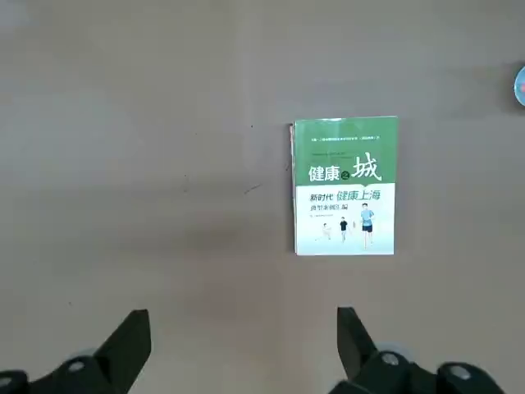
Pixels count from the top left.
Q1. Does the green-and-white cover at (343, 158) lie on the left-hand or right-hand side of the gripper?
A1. It's right for the green-and-white cover at (343, 158).

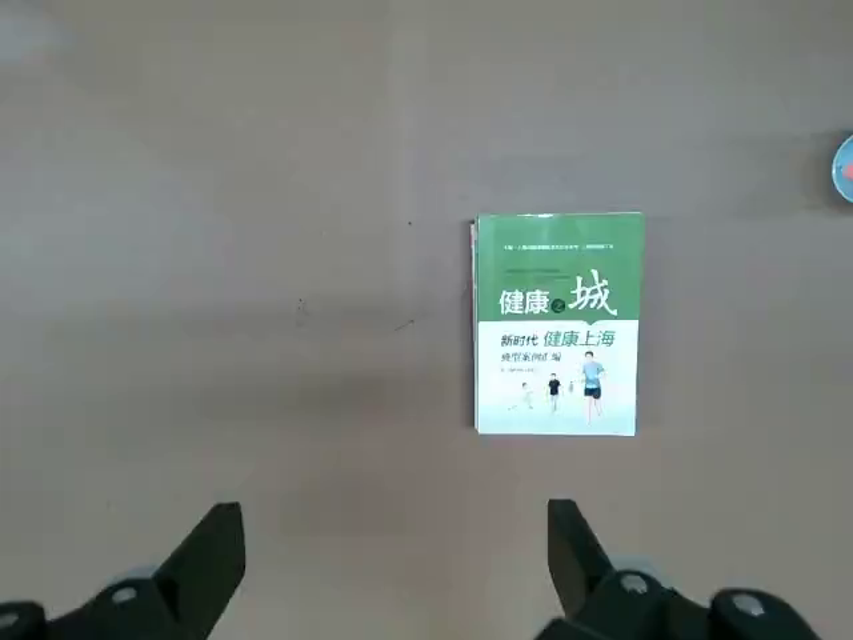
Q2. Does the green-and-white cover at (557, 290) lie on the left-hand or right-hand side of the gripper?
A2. It's right for the green-and-white cover at (557, 290).

